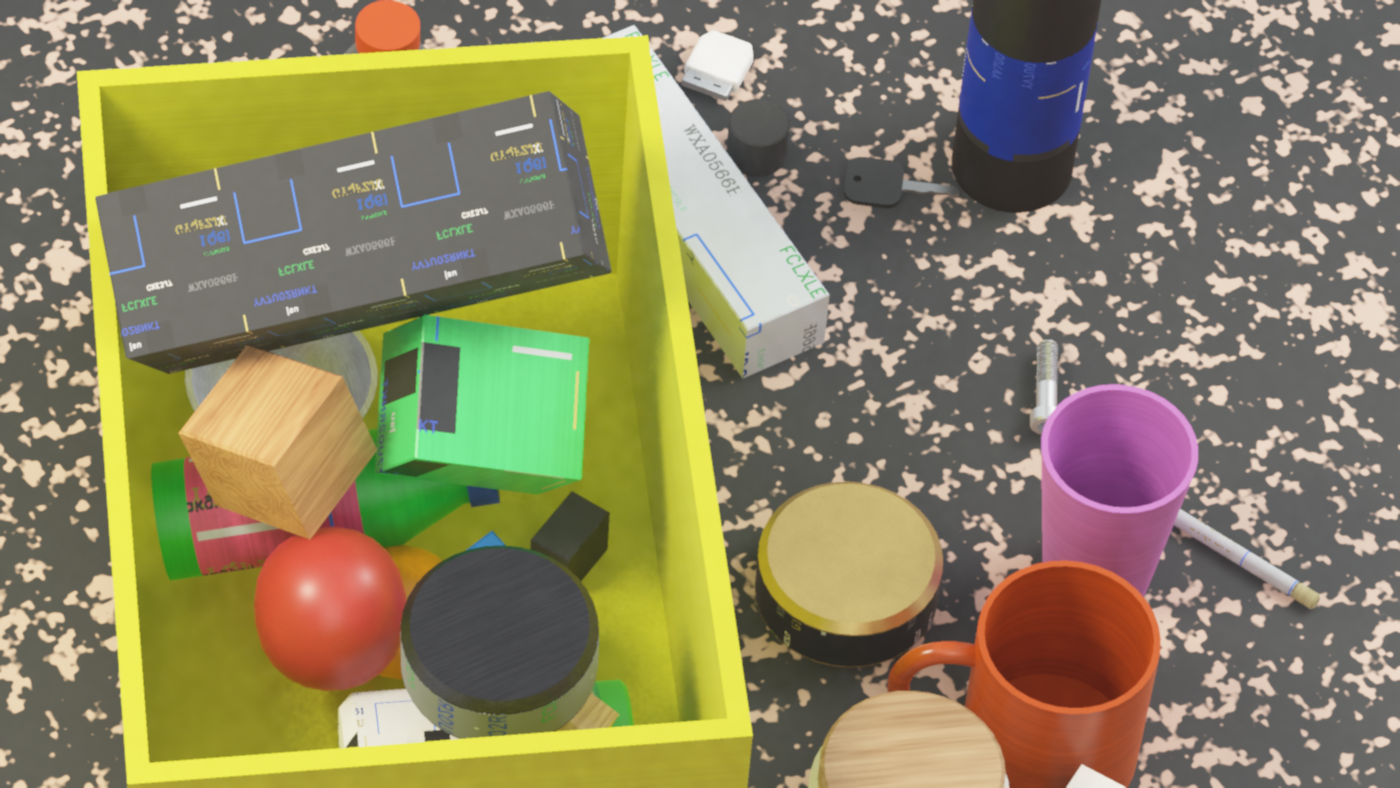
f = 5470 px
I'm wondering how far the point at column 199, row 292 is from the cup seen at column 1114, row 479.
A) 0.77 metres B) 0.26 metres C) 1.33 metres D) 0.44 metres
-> D
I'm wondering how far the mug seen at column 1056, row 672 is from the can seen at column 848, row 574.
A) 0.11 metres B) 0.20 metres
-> A
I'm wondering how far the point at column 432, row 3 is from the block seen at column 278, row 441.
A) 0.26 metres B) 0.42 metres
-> B
